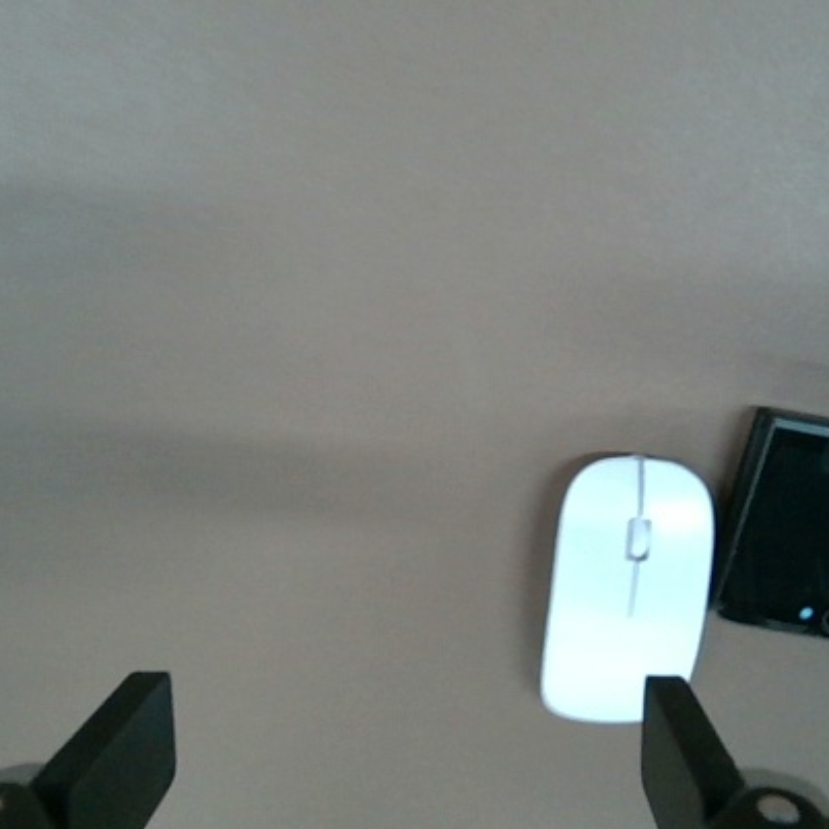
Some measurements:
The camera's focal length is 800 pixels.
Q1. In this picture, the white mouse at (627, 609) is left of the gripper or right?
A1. Right

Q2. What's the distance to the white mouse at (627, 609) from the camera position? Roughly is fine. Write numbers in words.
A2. Two hundred ninety-three millimetres

